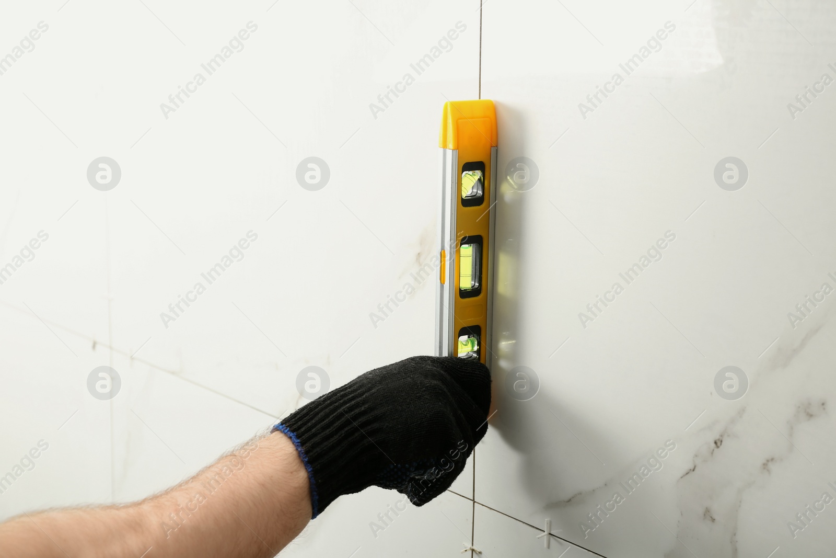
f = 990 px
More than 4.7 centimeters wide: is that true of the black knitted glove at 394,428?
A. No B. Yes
B.
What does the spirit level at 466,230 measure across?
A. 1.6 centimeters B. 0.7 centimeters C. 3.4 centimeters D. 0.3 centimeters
C.
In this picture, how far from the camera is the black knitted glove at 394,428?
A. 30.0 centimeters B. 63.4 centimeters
B.
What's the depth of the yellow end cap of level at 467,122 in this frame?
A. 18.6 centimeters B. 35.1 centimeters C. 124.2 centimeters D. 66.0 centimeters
D.
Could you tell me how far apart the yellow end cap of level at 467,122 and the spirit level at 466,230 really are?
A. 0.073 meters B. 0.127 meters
A.
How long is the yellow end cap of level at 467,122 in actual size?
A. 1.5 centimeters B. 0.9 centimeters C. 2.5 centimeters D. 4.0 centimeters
D.
